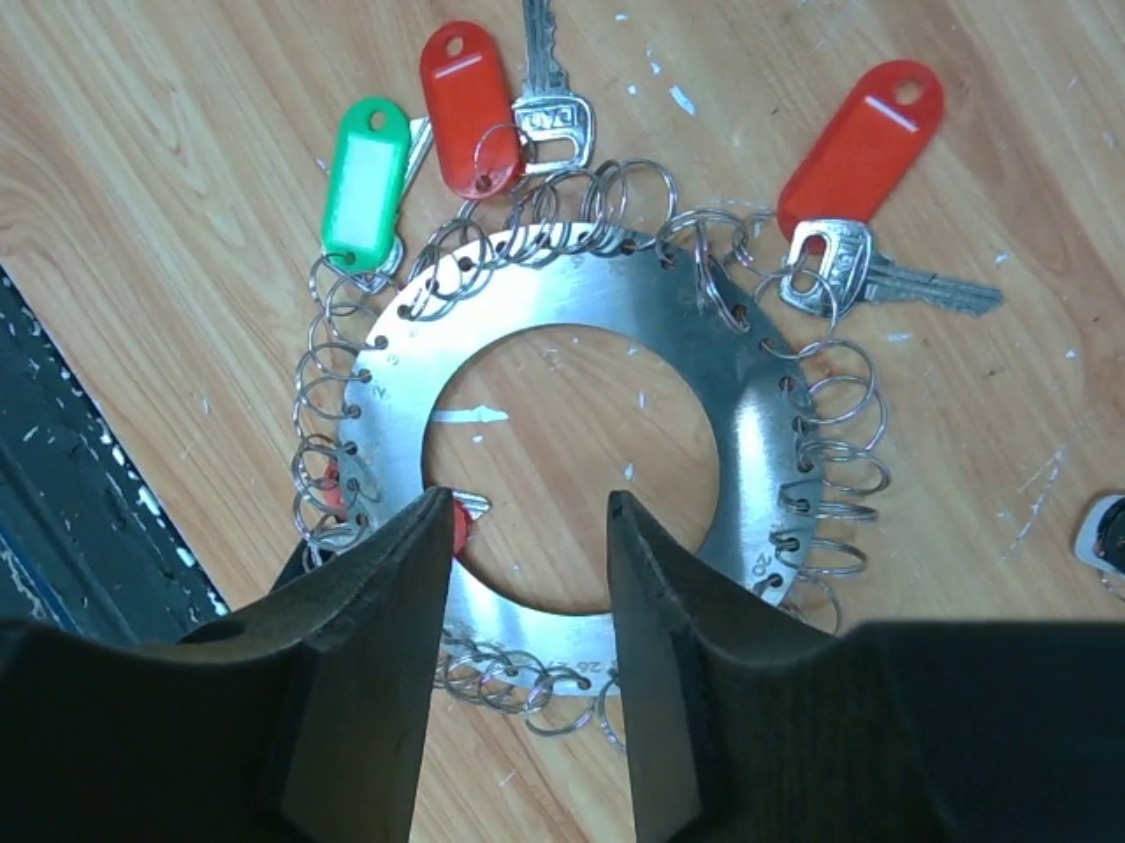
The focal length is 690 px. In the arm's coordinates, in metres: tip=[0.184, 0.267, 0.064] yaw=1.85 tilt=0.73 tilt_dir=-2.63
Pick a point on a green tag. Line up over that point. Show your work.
Green tag: at (373, 141)
Spot straight below the gripper: (570, 455)
Offset right in the image ≈ -0.057 m
Offset up in the image ≈ 0.089 m
Image right, in the arm's axes = (cos(yaw), sin(yaw)) = (cos(1.85), sin(1.85)) = (-0.276, 0.961)
Image up, in the arm's axes = (-sin(yaw), cos(yaw)) = (-0.961, -0.276)
Move = offset right · image right + offset up · image up = -0.057 · (-0.276, 0.961) + 0.089 · (-0.961, -0.276) = (-0.070, -0.079) m
Goal = tip + move = (0.184, 0.267) + (-0.070, -0.079) = (0.114, 0.188) m
Length of the move = √((-0.070)² + (-0.079)²) = 0.106 m
Lined up before the move (within 0.02 m)? 0.106 ≥ 0.02, so no
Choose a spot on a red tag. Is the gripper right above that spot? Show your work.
Red tag: at (888, 118)
Spot straight below the gripper: (570, 455)
Offset right in the image ≈ 0.079 m
Offset up in the image ≈ 0.089 m
Image right, in the arm's axes = (cos(yaw), sin(yaw)) = (cos(1.85), sin(1.85)) = (-0.276, 0.961)
Image up, in the arm's axes = (-sin(yaw), cos(yaw)) = (-0.961, -0.276)
Move = offset right · image right + offset up · image up = 0.079 · (-0.276, 0.961) + 0.089 · (-0.961, -0.276) = (-0.107, 0.051) m
Goal = tip + move = (0.184, 0.267) + (-0.107, 0.051) = (0.077, 0.318) m
Length of the move = √((-0.107)² + 0.051²) = 0.119 m
Lined up (within 0.02 m)? 0.119 ≥ 0.02, so no
